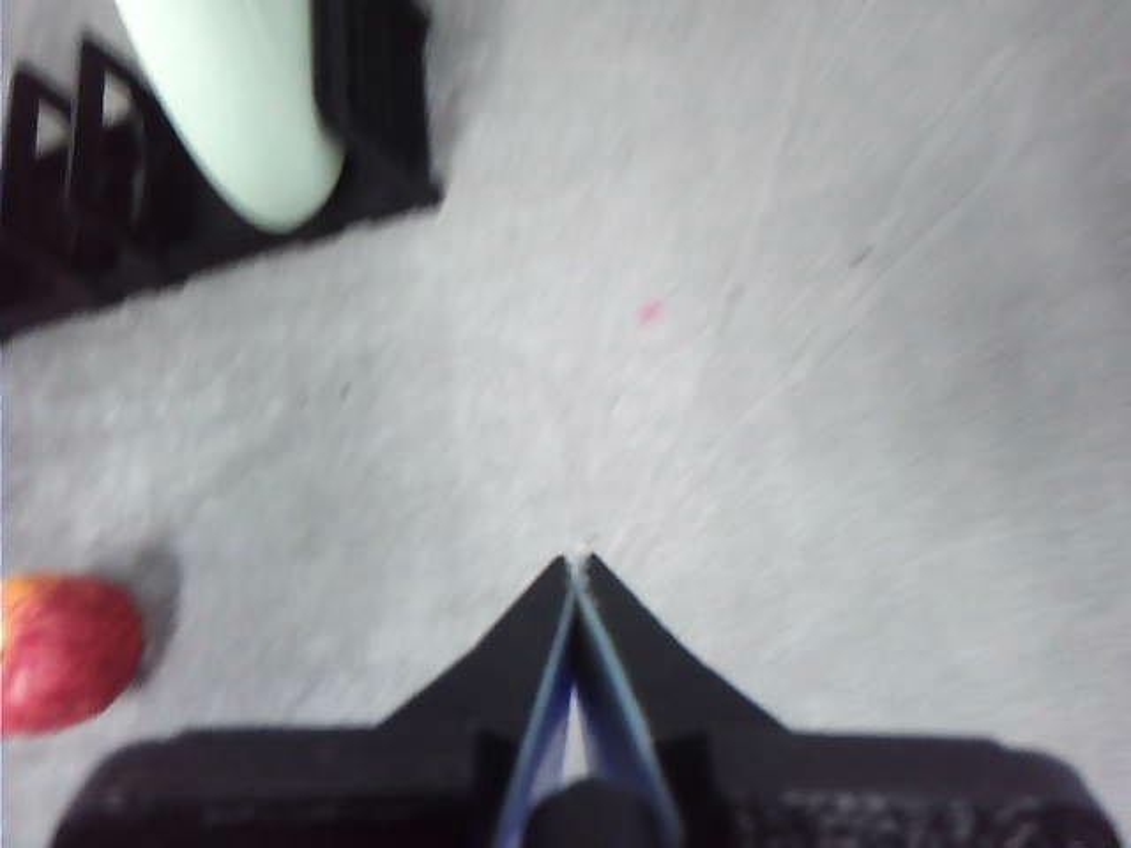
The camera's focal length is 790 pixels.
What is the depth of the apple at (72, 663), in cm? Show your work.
True size ≈ 6.8 cm
Endpoints: (72, 575), (72, 725)
Apparent size = 725 - 575 = 150 px
Depth = focal length * true size / apparent size = 790 * 6.8 / 150 = 35.8 cm
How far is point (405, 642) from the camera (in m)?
0.357
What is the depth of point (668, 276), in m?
0.352
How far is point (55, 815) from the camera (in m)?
0.400
